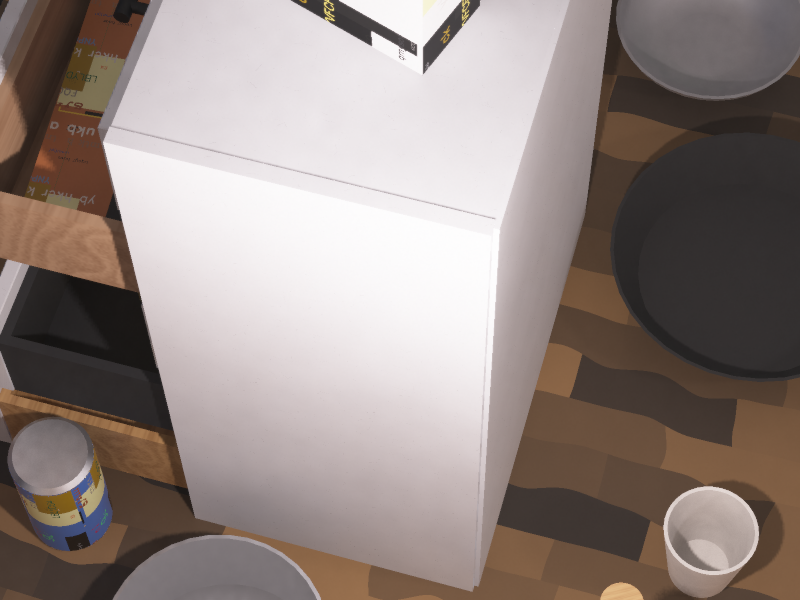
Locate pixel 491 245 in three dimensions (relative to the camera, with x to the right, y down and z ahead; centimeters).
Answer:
(5.2, -3.1, 124.6)

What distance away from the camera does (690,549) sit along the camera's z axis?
1744 millimetres

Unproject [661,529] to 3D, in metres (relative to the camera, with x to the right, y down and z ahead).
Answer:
(0.211, 0.185, 1.757)

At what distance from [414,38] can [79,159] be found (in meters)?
0.324

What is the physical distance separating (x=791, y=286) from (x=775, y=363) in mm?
76

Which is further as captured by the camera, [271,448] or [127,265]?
[271,448]

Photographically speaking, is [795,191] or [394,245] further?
[795,191]

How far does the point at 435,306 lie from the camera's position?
132.5 cm

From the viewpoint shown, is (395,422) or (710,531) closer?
(395,422)

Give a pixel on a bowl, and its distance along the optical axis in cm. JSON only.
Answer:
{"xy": [711, 43], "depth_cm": 197.5}

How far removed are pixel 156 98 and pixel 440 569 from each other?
1.874ft

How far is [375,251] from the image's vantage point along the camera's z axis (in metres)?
1.286

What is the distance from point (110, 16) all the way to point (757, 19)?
2.279 feet

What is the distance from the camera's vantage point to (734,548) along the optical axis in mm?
1721

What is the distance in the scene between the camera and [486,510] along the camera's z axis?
162.8 centimetres

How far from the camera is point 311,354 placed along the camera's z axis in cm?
143.5

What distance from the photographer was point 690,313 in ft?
6.053

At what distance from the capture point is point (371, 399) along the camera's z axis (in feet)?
4.821
